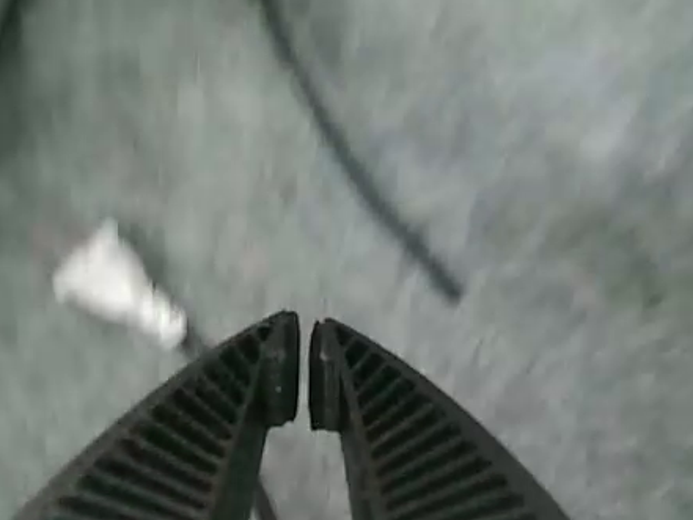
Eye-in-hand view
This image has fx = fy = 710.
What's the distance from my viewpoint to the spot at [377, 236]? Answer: I'd say 0.220 m.
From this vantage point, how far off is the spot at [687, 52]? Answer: Around 0.216 m.
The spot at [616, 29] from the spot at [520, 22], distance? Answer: Around 0.030 m, point to point.
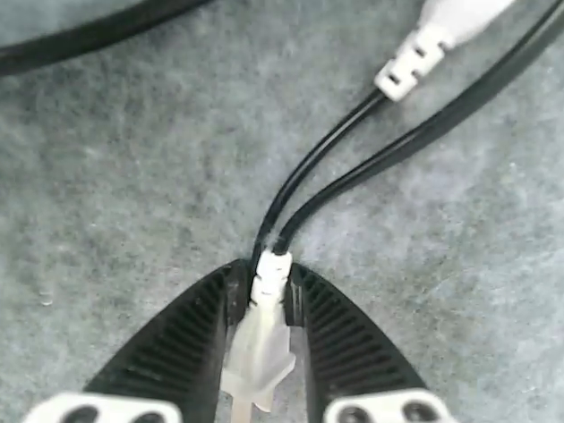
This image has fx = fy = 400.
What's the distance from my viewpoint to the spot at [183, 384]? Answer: I'd say 0.082 m.
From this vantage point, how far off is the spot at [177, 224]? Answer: Around 0.108 m.
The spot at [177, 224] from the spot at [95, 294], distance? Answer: Around 0.033 m, point to point.
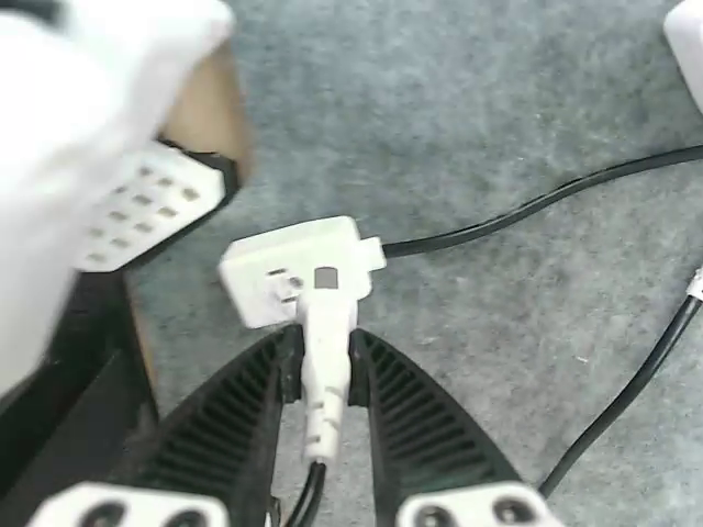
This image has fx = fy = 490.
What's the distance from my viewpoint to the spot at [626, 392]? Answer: I'd say 0.209 m.
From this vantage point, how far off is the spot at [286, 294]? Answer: Around 0.174 m.
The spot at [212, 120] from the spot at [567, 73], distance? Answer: Around 0.119 m, point to point.
